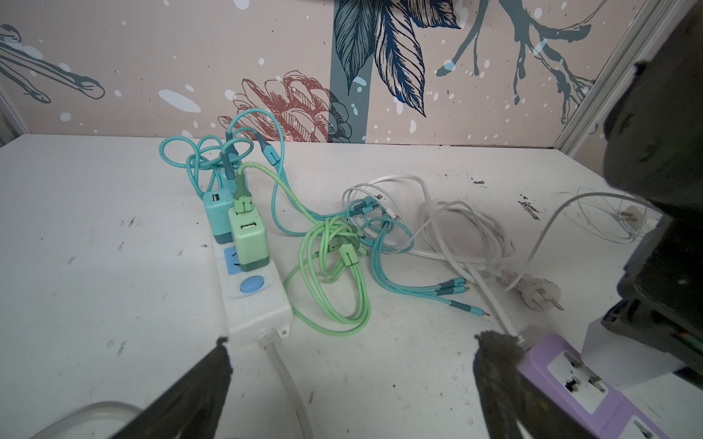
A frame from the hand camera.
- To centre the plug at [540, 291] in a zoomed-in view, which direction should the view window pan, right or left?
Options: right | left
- right
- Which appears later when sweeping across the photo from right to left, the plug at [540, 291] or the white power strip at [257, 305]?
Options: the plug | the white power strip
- the white power strip
